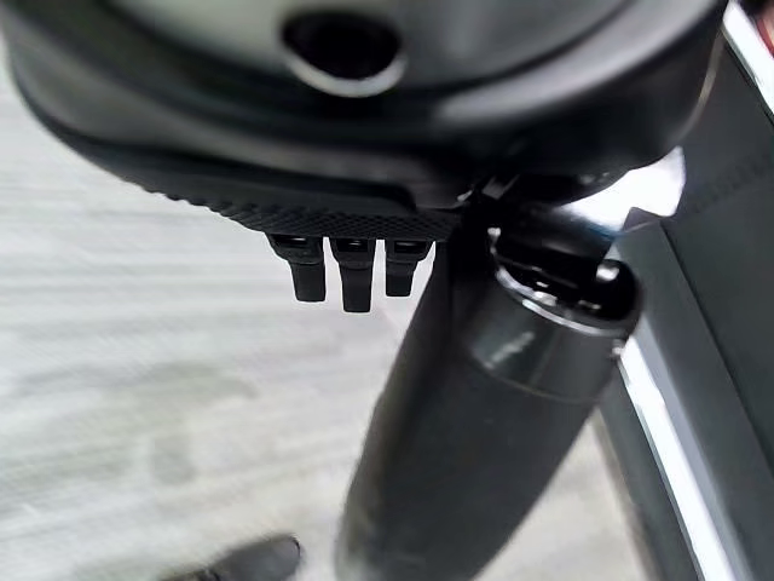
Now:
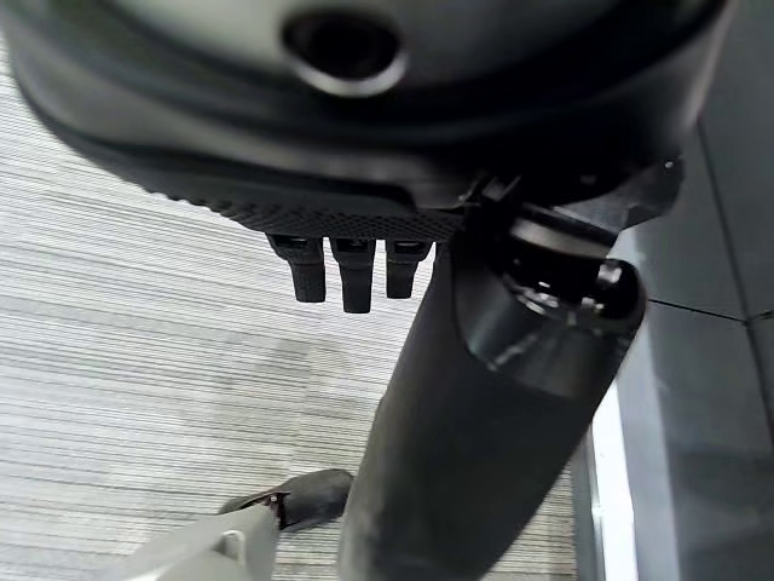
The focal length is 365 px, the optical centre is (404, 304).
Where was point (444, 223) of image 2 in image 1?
on the gripper
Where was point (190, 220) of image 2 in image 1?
hidden
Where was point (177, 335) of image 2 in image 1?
[273, 312]
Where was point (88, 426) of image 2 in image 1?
[235, 399]
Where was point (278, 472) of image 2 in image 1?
hidden
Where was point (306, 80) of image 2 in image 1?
on the gripper
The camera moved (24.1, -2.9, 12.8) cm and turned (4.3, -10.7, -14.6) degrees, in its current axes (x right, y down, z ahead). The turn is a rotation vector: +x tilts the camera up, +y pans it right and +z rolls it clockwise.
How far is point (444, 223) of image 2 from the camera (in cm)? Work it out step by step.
Same point in image 1: it moves with the camera, so can't triangulate
Depth by eye ~ 7.8 cm
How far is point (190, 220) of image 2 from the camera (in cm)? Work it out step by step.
Same point in image 1: hidden, so can't triangulate
Depth by eye ~ 63.3 cm
